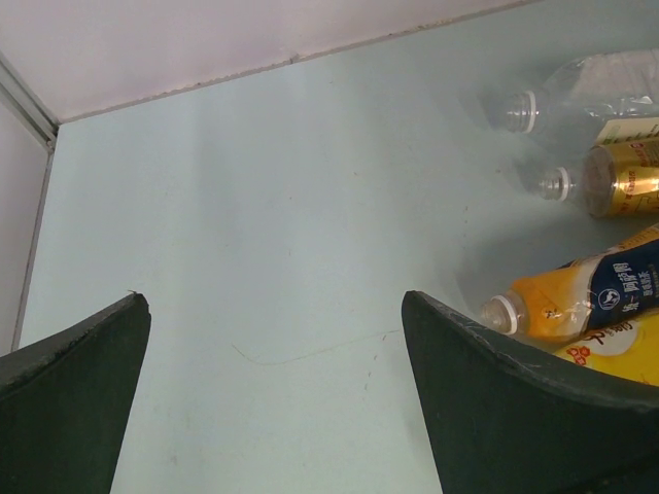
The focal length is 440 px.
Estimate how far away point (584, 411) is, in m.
0.058
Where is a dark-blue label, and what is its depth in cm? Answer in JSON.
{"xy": [649, 277], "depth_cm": 31.6}
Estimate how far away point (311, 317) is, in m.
0.411
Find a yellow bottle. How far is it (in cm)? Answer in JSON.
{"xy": [652, 350], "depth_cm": 30.1}
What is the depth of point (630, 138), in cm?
38.8
